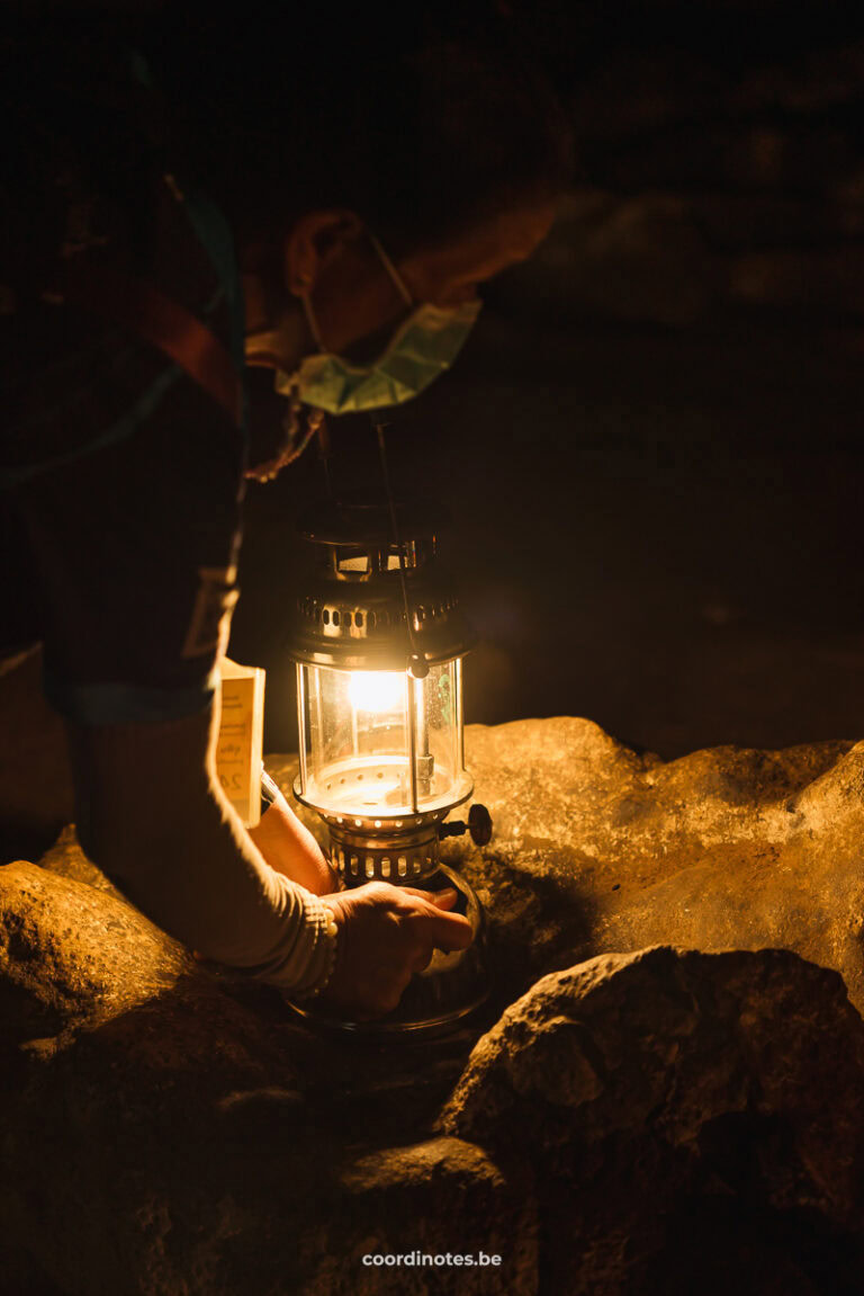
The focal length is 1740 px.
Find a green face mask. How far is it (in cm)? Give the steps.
Pixel: (395, 360)
Endpoints: (281, 392), (478, 314)
Span in the image = sqrt((478 - 281)**2 + (392 - 314)**2) = 212 px
Actual span ~ 12.9 cm
Depth = focal length * actual span / span in the image = 1740 * 12.9 / 212 = 105.9 cm
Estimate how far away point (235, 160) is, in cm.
96.9
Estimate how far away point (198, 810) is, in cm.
104.3
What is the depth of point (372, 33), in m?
0.969
